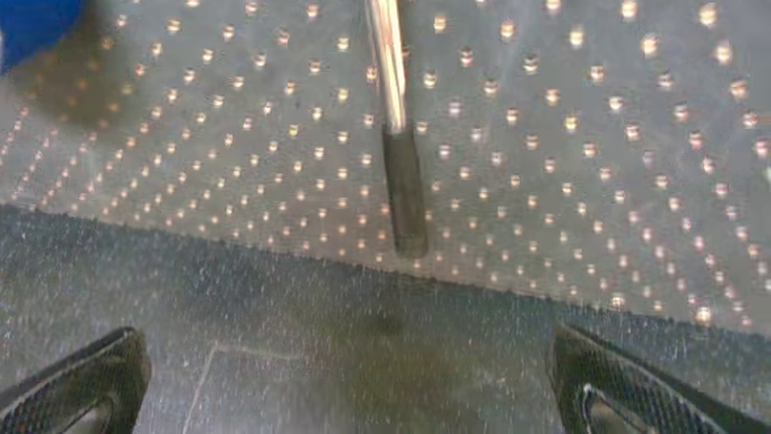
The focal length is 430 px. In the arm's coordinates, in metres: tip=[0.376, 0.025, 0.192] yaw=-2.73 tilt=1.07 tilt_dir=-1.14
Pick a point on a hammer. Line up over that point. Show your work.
Hammer: pixel (393, 119)
Spot straight below the gripper: (357, 422)
Error right in the picture ≈ 0.017 m
Error up in the picture ≈ 0.114 m
Picture right, in the arm's axes = (cos(yaw), sin(yaw)) = (cos(-2.73), sin(-2.73)) = (-0.916, -0.400)
Picture up, in the arm's axes = (-sin(yaw), cos(yaw)) = (0.400, -0.916)
Move = error right · picture right + error up · picture up = 0.017 · (-0.916, -0.400) + 0.114 · (0.400, -0.916) = (0.030, -0.111) m
Goal = tip + move = (0.376, 0.025) + (0.030, -0.111) = (0.406, -0.086) m
Length of the move = √(0.030² + (-0.111)²) = 0.115 m
Lined up before the move (within 0.02 m)? 0.115 ≥ 0.02, so no
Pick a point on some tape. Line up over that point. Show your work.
Tape: pixel (9, 7)
Spot straight below the gripper: (357, 422)
Error right in the picture ≈ -0.122 m
Error up in the picture ≈ 0.107 m
Picture right, in the arm's axes = (cos(yaw), sin(yaw)) = (cos(-2.73), sin(-2.73)) = (-0.916, -0.400)
Picture up, in the arm's axes = (-sin(yaw), cos(yaw)) = (0.400, -0.916)
Move = error right · picture right + error up · picture up = -0.122 · (-0.916, -0.400) + 0.107 · (0.400, -0.916) = (0.155, -0.049) m
Goal = tip + move = (0.376, 0.025) + (0.155, -0.049) = (0.531, -0.024) m
Length of the move = √(0.155² + (-0.049)²) = 0.163 m
Lined up before the move (within 0.02 m)? 0.163 ≥ 0.02, so no
